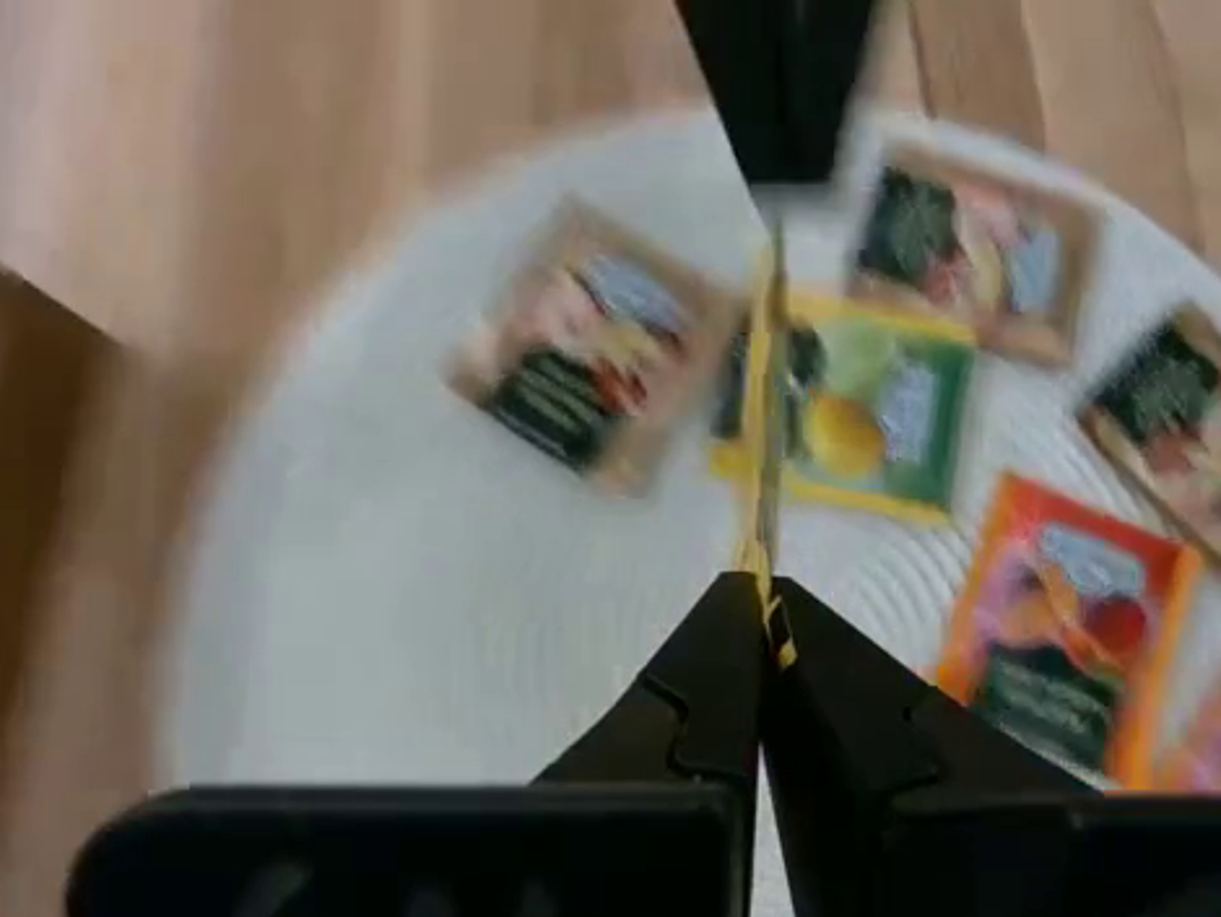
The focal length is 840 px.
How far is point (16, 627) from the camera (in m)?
0.23
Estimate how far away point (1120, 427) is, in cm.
26.9
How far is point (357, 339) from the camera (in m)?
0.27
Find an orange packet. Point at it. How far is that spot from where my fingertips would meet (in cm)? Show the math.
Where the fingertips would meet: pixel (773, 621), depth ≈ 11.0 cm
Orange packet: pixel (1071, 606), depth ≈ 25.3 cm
Ahead = object depth − fingertip depth = 25.3 − 11.0 = 14.3 cm
Right of the fingertips ≈ 10.4 cm
Down from the fingertips ≈ 2.1 cm
Total distance = √(ahead² + right² + down²) = √(14.3² + 10.4² + 2.1²) = 17.8 cm
